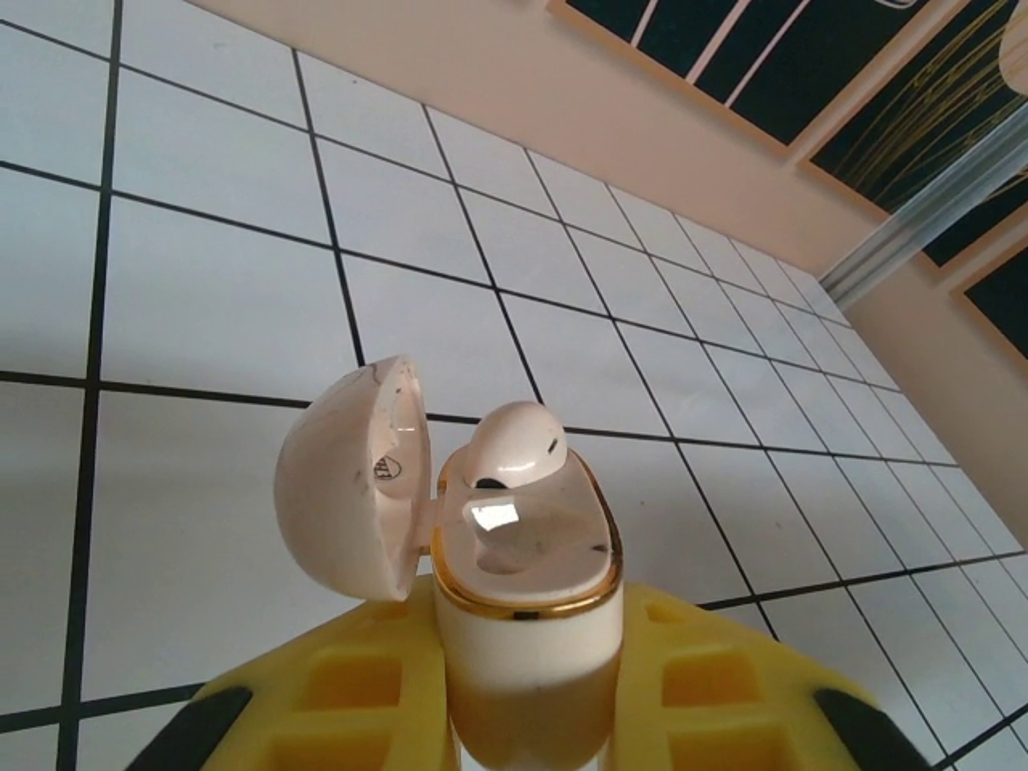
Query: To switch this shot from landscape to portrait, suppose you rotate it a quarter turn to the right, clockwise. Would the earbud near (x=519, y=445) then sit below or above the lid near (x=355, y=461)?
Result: Below
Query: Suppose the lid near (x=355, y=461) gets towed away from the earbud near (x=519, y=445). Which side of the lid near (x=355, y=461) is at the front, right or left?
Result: Left
